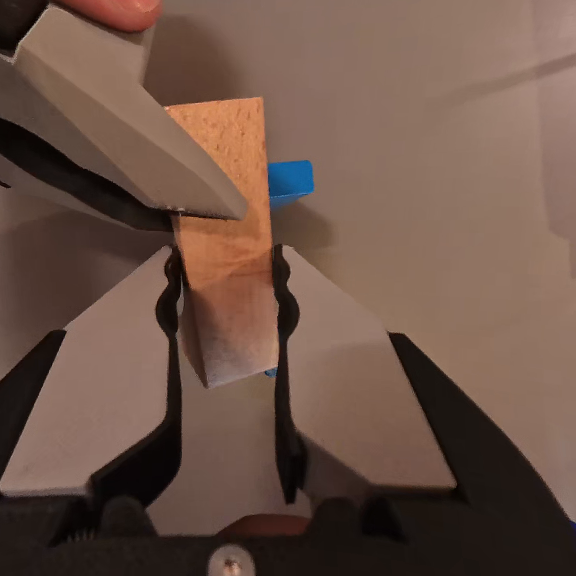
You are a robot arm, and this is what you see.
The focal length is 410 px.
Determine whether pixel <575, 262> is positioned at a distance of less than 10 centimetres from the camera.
no
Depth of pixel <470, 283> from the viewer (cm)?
I'd estimate 28.8 centimetres.
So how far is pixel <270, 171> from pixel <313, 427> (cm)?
About 13.2 centimetres.
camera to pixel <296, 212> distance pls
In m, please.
It's roughly 0.249 metres from the lens.
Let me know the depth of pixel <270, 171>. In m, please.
It's 0.180 metres away.
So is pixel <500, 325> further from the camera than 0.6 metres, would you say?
no
